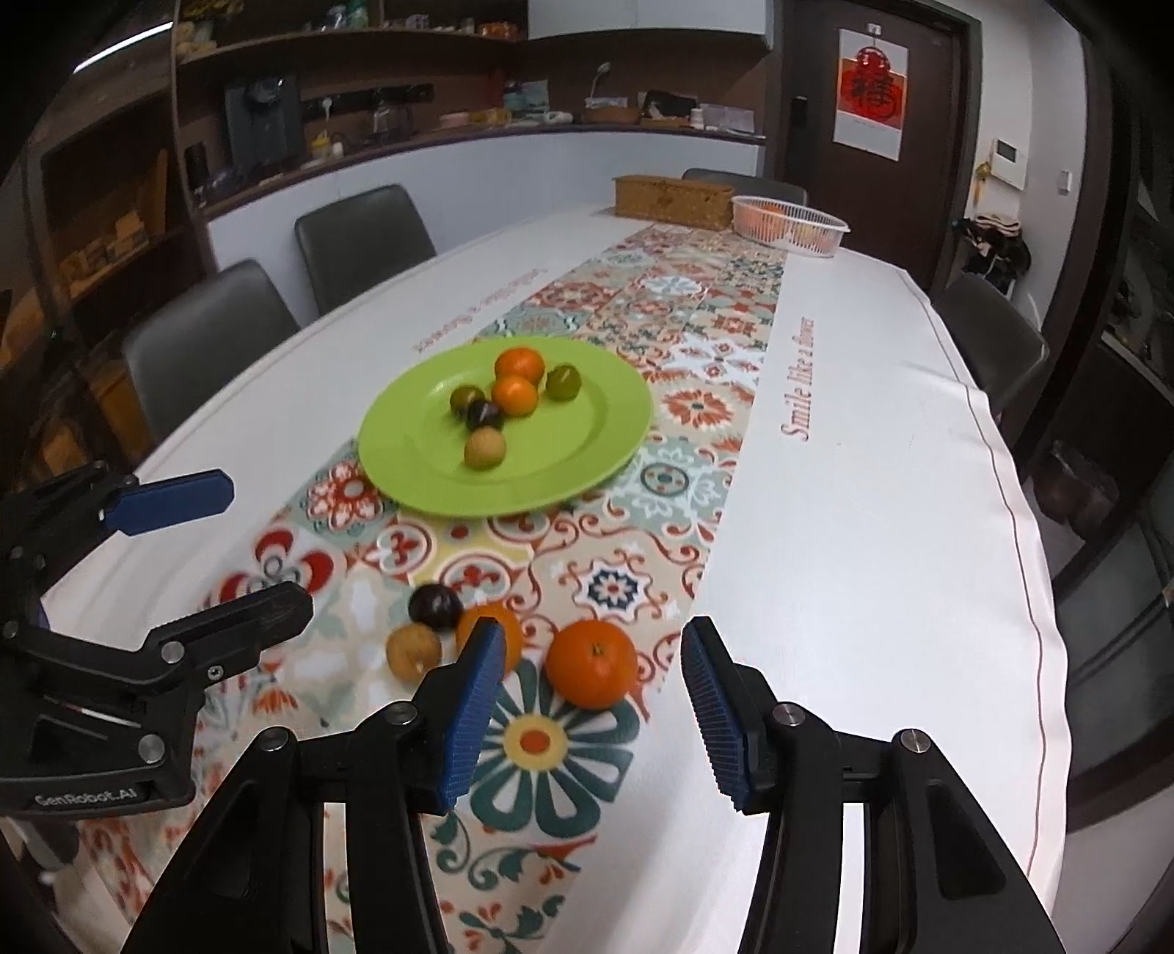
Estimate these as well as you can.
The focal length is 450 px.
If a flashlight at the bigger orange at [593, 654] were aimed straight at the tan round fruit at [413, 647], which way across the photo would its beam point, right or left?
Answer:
left
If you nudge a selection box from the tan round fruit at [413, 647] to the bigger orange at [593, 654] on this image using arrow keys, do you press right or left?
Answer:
right
